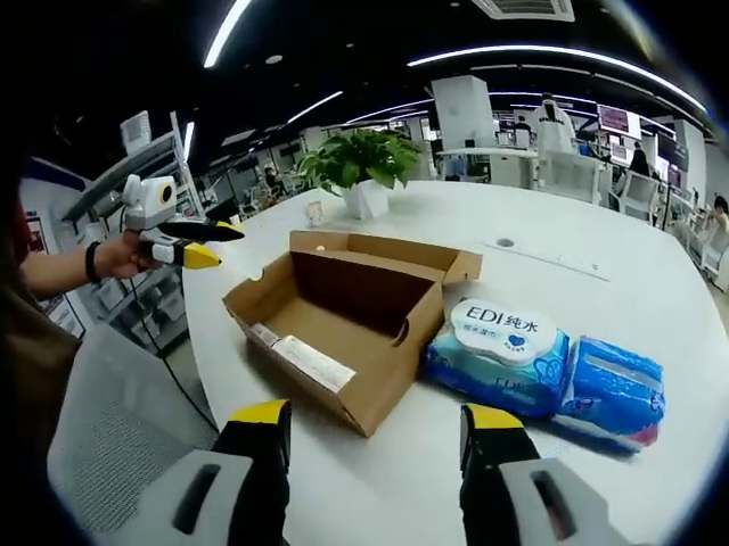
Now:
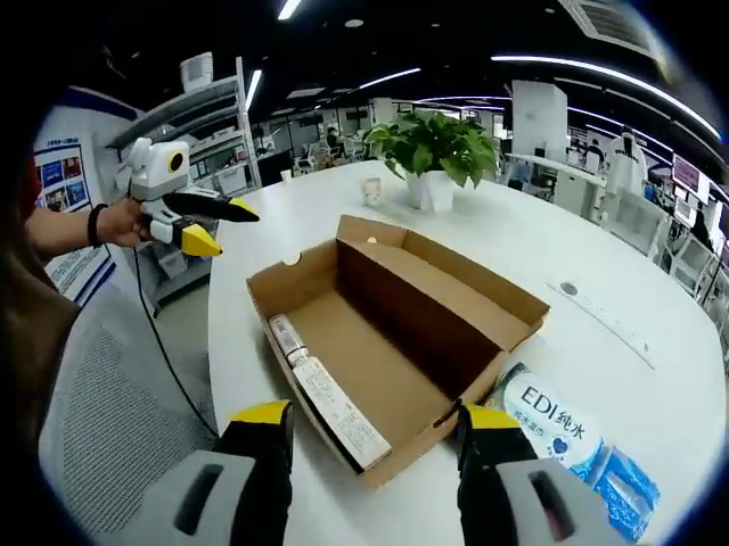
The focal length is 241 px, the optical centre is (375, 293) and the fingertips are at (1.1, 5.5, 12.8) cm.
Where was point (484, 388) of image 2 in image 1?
[433, 318]
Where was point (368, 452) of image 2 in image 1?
[342, 383]
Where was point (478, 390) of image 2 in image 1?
[427, 319]
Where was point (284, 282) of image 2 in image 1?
[254, 295]
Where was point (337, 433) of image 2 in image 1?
[316, 379]
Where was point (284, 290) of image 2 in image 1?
[255, 302]
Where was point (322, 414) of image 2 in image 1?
[302, 369]
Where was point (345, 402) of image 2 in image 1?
[320, 357]
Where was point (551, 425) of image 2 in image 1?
[502, 328]
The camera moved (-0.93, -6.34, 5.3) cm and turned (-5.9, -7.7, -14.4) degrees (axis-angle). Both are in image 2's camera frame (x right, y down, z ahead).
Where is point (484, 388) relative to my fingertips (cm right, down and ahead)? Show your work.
In image 1: (433, 318)
Lens distortion: too large to triangulate
Estimated depth: about 17.8 cm
Right of the camera: about 9.3 cm
Down from the camera: about 8.1 cm
From the fingertips = (right, down, depth) - fingertips = (9.3, 8.1, 17.8) - (1.1, 5.5, 12.8) = (8.2, 2.6, 5.0) cm
Would closing now pinch that exact spot? no
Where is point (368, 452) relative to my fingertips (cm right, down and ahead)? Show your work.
In image 1: (342, 383)
Lens distortion: too large to triangulate
Estimated depth: about 14.7 cm
Right of the camera: about -0.5 cm
Down from the camera: about 11.6 cm
From the fingertips = (right, down, depth) - fingertips = (-0.5, 11.6, 14.7) - (1.1, 5.5, 12.8) = (-1.6, 6.1, 1.9) cm
Would closing now pinch that exact spot? no
